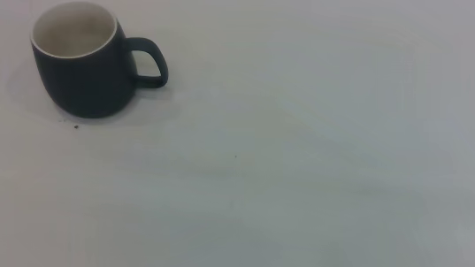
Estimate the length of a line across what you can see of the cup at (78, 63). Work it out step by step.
Physical size: about 9.9 cm
Edges: (43, 84), (125, 36)
Size in the image = sqrt((125 - 43)^2 + (84 - 36)^2) = 95 px
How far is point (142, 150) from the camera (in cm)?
56.0
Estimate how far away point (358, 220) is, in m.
0.528
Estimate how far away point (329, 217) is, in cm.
52.9
